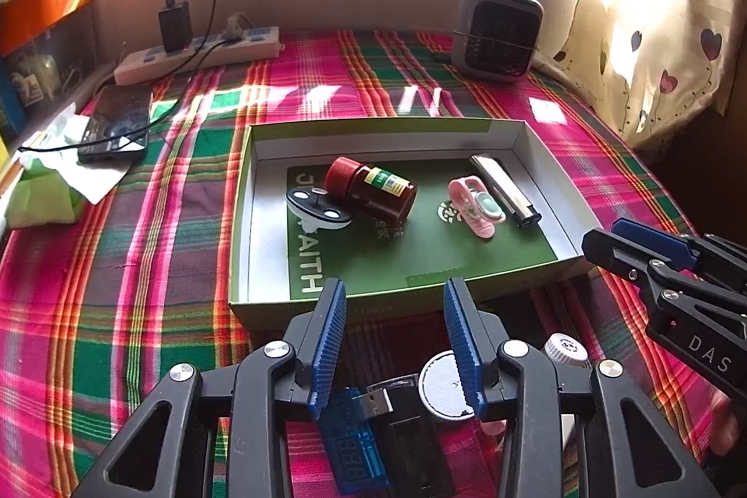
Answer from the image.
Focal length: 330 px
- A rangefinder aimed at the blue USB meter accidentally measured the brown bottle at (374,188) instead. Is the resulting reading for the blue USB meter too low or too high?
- too high
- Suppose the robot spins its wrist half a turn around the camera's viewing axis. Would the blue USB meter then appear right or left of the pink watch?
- right
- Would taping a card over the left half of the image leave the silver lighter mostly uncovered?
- yes
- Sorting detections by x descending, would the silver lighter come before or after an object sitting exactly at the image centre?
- before
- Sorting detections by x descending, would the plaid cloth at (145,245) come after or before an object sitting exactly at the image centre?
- after
